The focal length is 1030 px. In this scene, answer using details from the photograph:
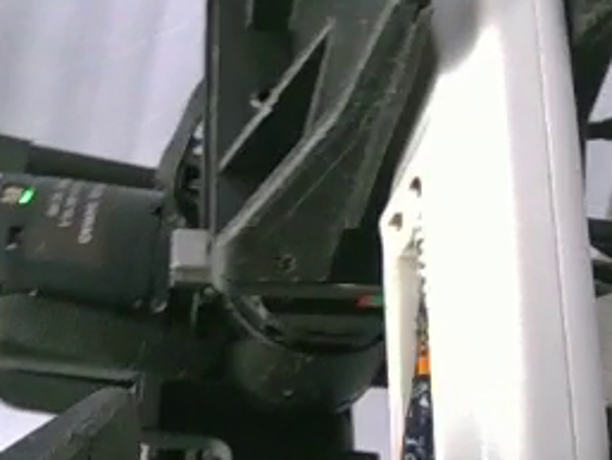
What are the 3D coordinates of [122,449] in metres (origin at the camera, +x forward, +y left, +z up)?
(0.139, 0.025, -0.030)

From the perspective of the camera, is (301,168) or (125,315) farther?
(125,315)

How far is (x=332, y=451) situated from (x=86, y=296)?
0.296ft

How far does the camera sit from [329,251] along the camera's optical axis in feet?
0.618

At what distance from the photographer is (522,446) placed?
0.121 m

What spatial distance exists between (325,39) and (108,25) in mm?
593

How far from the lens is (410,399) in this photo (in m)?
0.146

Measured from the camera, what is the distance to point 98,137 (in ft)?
2.446

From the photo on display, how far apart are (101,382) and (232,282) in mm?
122

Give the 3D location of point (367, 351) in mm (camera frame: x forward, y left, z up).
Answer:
(286, -18, -34)

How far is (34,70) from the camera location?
73.6cm

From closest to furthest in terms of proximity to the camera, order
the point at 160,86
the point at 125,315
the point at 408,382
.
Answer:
the point at 408,382
the point at 125,315
the point at 160,86

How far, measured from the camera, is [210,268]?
20.7 centimetres

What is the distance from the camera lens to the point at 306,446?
0.316 m

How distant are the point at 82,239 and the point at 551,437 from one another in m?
0.191

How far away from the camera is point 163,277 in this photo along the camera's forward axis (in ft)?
0.954

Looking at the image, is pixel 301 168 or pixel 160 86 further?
pixel 160 86

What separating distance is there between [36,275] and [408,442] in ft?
0.539

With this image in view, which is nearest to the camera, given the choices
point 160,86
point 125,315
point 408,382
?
point 408,382

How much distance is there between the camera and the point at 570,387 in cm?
12.4

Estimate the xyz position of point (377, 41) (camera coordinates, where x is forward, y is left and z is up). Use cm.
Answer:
(14.4, -1.0, 2.6)

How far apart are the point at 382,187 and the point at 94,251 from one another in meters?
0.131
